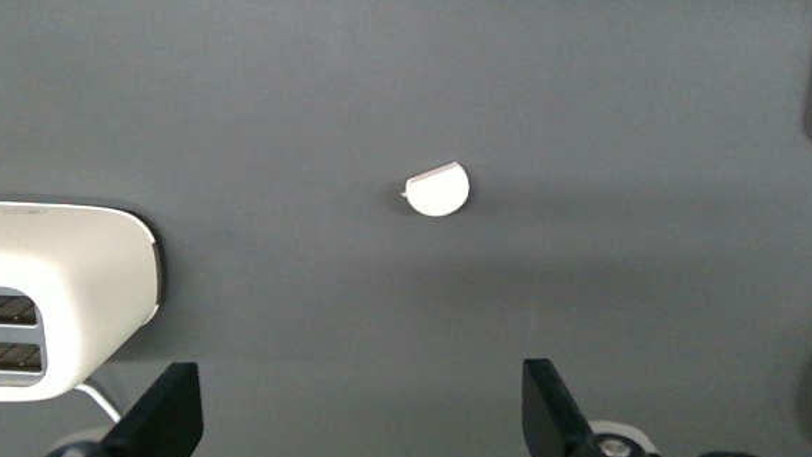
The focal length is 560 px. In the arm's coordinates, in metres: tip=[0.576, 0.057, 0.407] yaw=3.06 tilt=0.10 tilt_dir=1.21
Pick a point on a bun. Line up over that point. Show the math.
Bun: pixel (437, 189)
Where the gripper would land: (399, 172)
Gap right in the picture ~ 0.038 m
Gap up in the picture ~ -0.014 m
Picture right, in the arm's axes = (cos(yaw), sin(yaw)) = (cos(3.06), sin(3.06)) = (-0.997, 0.082)
Picture up, in the arm's axes = (-sin(yaw), cos(yaw)) = (-0.082, -0.997)
Move = gap right * picture right + gap up * picture up = 0.038 * (-0.997, 0.082) + (-0.014) * (-0.082, -0.997) = (-0.037, 0.017) m
New position = tip + move = (0.576, 0.057) + (-0.037, 0.017) = (0.539, 0.074) m
Distance to move = sqrt((-0.037)**2 + 0.017**2) = 0.041 m
Lined up to begin with (within 0.02 m)? 0.041 >= 0.02, so no
